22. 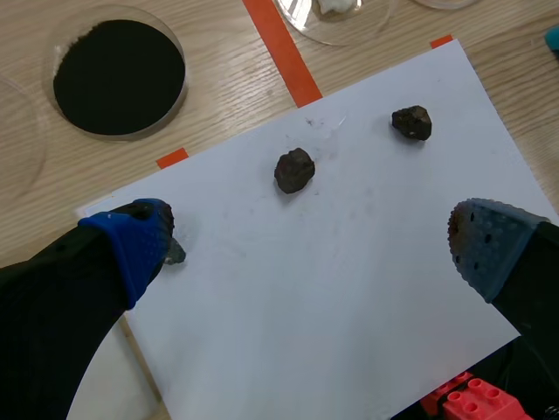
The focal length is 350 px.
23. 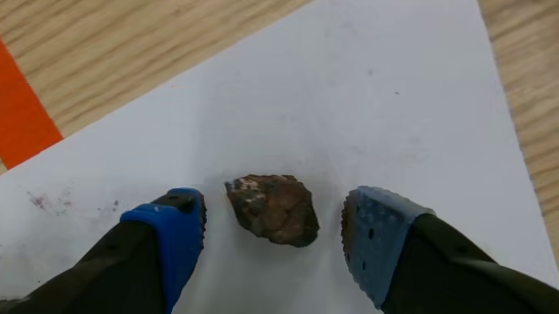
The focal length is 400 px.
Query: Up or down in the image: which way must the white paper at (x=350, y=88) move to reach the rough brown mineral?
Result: down
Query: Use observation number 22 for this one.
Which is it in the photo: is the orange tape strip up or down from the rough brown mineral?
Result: up
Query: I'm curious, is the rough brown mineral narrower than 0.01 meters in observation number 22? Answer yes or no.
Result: no
